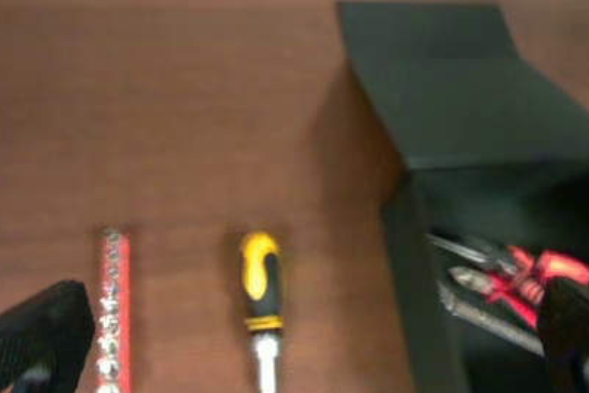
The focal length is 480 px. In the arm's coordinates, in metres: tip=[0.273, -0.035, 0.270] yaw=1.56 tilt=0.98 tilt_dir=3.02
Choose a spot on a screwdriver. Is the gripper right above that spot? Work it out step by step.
Screwdriver: pixel (260, 246)
Going straight down, the gripper lands at: (256, 372)
Offset right in the picture ~ -0.003 m
Offset up in the picture ~ 0.085 m
Picture right, in the arm's axes = (cos(yaw), sin(yaw)) = (cos(1.56), sin(1.56)) = (0.011, 1.000)
Picture up, in the arm's axes = (-sin(yaw), cos(yaw)) = (-1.000, 0.011)
Move = offset right * picture right + offset up * picture up = -0.003 * (0.011, 1.000) + 0.085 * (-1.000, 0.011) = (-0.085, -0.002) m
Goal = tip + move = (0.273, -0.035) + (-0.085, -0.002) = (0.188, -0.037) m
Length of the move = sqrt((-0.085)**2 + (-0.002)**2) = 0.085 m
Lined up (within 0.02 m)? 0.085 >= 0.02, so no
